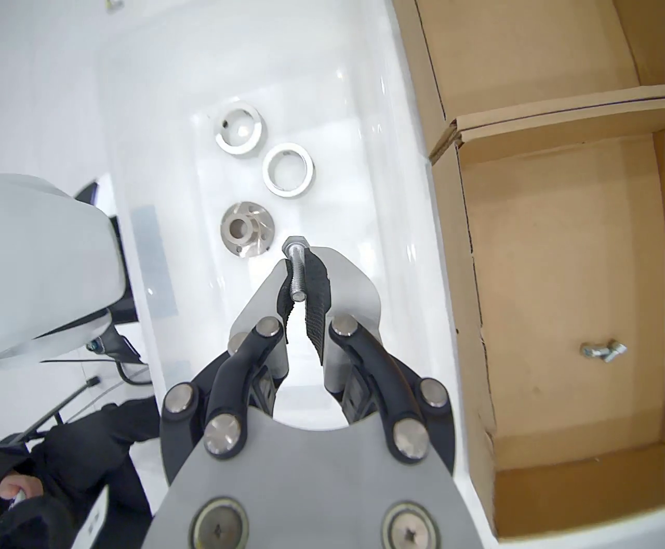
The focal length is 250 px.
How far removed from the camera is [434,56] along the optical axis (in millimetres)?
208

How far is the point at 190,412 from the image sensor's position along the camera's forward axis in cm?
6.6

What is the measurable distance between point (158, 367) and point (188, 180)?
0.19 metres

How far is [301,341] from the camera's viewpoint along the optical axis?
0.26 metres

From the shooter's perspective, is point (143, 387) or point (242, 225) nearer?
point (242, 225)

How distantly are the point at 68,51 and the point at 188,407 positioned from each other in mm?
1865

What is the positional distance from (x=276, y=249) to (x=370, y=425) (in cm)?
21.0

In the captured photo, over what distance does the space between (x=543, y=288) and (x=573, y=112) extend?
14.3cm

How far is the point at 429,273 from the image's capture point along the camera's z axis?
0.23 m

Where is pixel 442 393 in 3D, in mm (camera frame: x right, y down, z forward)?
(35, 38, 70)

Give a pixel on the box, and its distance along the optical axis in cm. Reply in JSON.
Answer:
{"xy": [545, 250], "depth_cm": 20.8}

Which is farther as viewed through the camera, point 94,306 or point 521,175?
point 94,306

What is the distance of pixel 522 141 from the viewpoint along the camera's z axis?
0.17 m

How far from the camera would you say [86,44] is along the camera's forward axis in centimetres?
104.2

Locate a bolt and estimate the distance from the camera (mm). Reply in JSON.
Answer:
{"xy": [296, 261], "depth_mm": 129}

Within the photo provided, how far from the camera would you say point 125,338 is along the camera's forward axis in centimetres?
69.2

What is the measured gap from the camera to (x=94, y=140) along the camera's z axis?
1.08 m

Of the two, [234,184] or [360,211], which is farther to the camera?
[234,184]

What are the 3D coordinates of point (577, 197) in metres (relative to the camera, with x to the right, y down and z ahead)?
(0.225, -0.058, 0.200)
